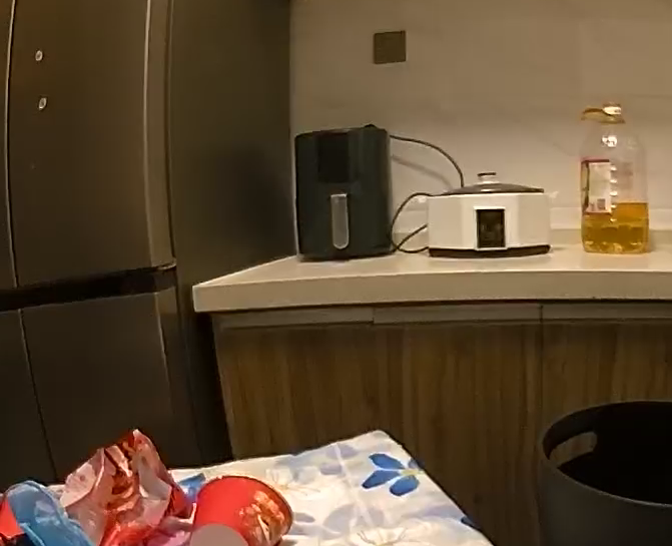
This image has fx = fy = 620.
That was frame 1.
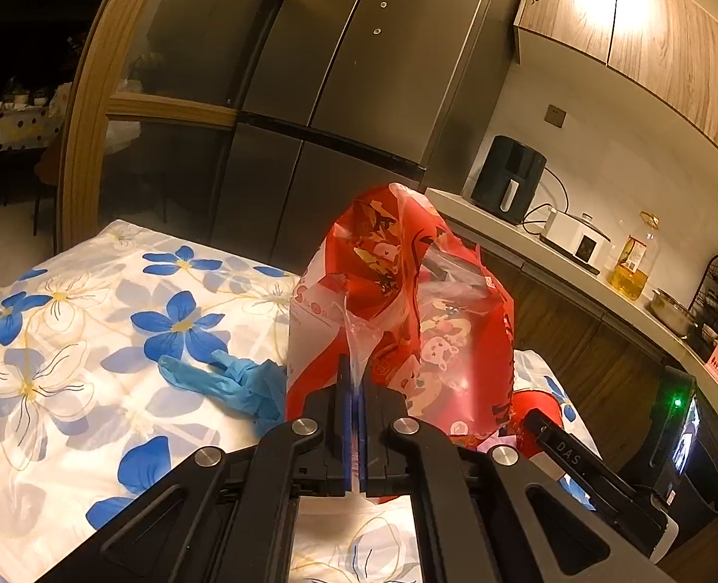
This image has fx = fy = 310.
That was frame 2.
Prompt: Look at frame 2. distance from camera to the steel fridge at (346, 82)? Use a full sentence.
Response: In camera coordinates, the steel fridge at (346, 82) has a depth of 73.5 cm.

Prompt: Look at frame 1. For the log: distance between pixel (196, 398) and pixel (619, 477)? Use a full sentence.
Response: Measured in 3D, the distance from pixel (196, 398) to pixel (619, 477) is 80.2 cm.

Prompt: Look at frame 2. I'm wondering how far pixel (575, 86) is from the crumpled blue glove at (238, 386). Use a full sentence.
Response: distance from the crumpled blue glove at (238, 386) to pixel (575, 86) is roughly 158.3 cm

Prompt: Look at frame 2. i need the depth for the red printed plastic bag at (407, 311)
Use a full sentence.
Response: The camera is separated from the red printed plastic bag at (407, 311) by 12.7 cm.

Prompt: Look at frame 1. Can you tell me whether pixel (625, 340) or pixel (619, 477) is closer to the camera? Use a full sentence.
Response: Looking at pixel (625, 340) and pixel (619, 477), what sits nearer the lens is pixel (619, 477).

